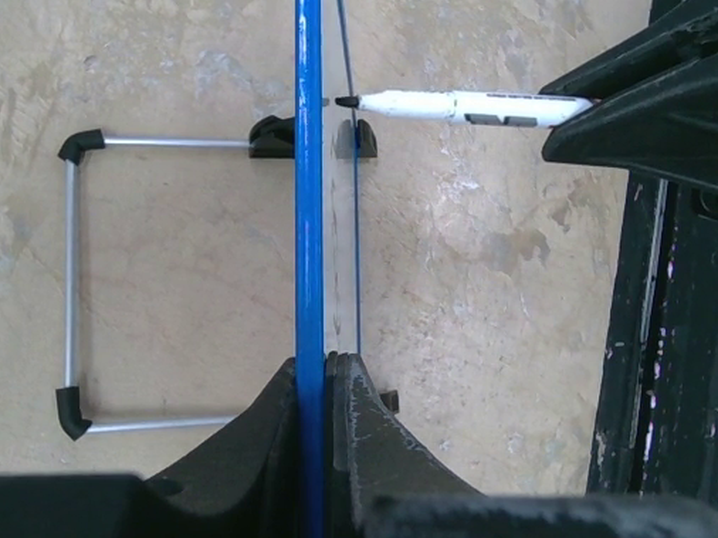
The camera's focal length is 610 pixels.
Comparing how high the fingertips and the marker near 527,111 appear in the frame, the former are lower.
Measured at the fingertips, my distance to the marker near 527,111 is 0.101 m.
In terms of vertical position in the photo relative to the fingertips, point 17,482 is further down.
